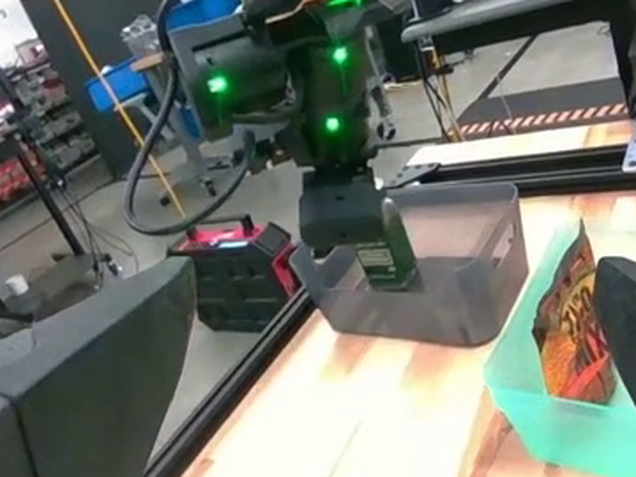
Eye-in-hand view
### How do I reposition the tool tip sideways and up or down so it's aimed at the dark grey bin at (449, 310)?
Right: 0.073 meters, down: 0.201 meters

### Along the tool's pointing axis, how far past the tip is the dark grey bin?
~0.303 meters

